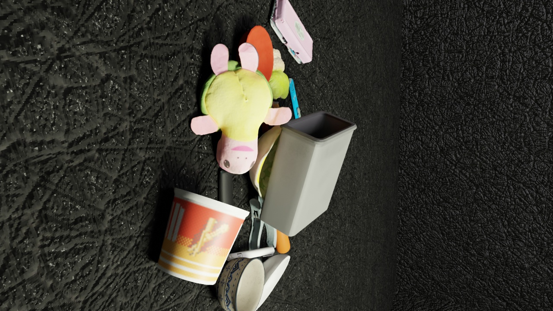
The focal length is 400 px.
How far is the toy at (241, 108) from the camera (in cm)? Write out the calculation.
Edges: (216, 45), (279, 125)
Actual size across the view: about 18.4 cm
Size in pixels = sqrt((279 - 216)^2 + (125 - 45)^2) = 102 px
Distance from the camera = focal length * actual size / size in pixels = 400 * 18.4 / 102 = 72.2 cm
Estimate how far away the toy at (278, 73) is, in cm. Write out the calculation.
Edges: (273, 48), (286, 97)
Actual size across the view: about 11.4 cm
Size in pixels = sqrt((286 - 273)^2 + (97 - 48)^2) = 51 px
Distance from the camera = focal length * actual size / size in pixels = 400 * 11.4 / 51 = 89.4 cm
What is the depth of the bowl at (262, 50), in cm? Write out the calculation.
Edges: (243, 35), (271, 76)
Actual size across the view: about 10.1 cm
Size in pixels = sqrt((271 - 243)^2 + (76 - 35)^2) = 50 px
Distance from the camera = focal length * actual size / size in pixels = 400 * 10.1 / 50 = 80.8 cm
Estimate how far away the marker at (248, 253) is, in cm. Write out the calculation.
Edges: (227, 257), (274, 250)
Actual size across the view: about 10.2 cm
Size in pixels = sqrt((274 - 227)^2 + (257 - 250)^2) = 48 px
Distance from the camera = focal length * actual size / size in pixels = 400 * 10.2 / 48 = 85.0 cm
